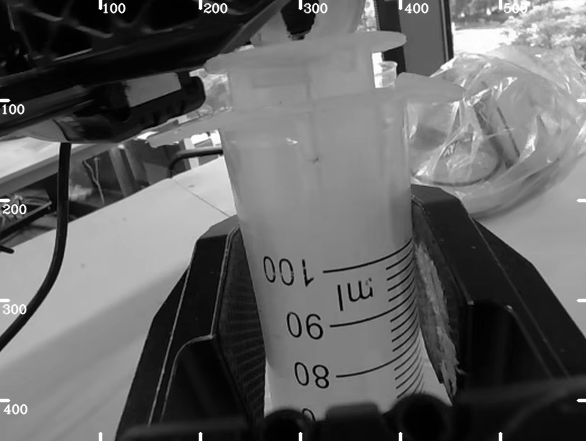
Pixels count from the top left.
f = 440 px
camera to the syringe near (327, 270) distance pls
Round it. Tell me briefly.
I'd estimate 7cm.
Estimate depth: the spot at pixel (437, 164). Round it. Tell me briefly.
I'd estimate 37cm.
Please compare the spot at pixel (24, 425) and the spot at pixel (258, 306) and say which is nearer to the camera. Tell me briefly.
the spot at pixel (258, 306)
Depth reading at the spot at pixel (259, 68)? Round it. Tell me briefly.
The camera is 7cm from the spot at pixel (259, 68).
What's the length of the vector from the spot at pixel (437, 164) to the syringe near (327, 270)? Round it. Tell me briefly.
33cm or so.
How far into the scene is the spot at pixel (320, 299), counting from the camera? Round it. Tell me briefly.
Looks like 8cm.
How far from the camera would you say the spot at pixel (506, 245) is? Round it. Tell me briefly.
Depth: 7cm.
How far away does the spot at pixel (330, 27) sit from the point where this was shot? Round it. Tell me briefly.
It's roughly 7cm from the lens.
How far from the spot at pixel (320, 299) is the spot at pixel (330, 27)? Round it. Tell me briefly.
approx 5cm
